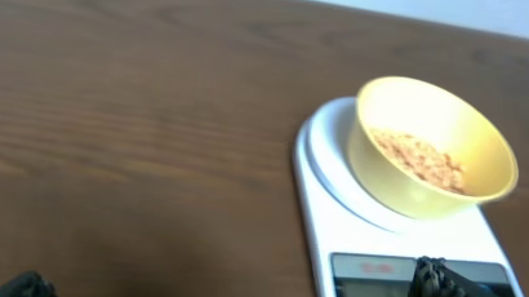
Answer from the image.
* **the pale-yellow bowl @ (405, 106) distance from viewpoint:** 34.6 centimeters.
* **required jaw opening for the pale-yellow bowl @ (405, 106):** 11.7 centimeters.
